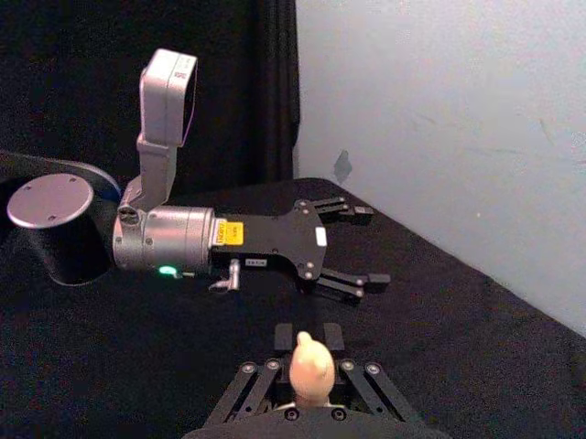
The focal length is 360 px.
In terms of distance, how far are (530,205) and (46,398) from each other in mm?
532

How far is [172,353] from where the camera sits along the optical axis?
35.7 cm

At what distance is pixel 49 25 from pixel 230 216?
638 mm

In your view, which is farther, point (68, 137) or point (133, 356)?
point (68, 137)

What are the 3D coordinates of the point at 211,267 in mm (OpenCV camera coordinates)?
(-68, 41, 310)

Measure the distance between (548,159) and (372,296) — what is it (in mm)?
251

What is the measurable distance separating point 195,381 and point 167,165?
0.208 metres

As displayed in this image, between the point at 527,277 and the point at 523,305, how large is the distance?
35mm

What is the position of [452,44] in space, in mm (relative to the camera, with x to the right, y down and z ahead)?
(215, -233, 475)

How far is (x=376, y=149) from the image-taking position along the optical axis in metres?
0.657

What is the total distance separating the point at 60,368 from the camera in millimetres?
332

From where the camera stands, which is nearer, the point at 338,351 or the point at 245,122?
the point at 338,351

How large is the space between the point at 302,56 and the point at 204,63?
0.734 feet

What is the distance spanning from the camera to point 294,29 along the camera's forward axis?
823 millimetres

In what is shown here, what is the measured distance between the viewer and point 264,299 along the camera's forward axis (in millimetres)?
439

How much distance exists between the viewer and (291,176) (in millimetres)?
981

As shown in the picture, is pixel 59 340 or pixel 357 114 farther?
pixel 357 114

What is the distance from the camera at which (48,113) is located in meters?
0.717

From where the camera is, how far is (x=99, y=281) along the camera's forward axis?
455mm

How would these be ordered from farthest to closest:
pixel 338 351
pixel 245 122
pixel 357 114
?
1. pixel 245 122
2. pixel 357 114
3. pixel 338 351

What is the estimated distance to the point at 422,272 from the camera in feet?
1.622

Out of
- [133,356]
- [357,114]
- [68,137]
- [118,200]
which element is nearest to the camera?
[118,200]

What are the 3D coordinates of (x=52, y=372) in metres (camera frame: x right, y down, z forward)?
(-0.218, 0.140, 0.327)
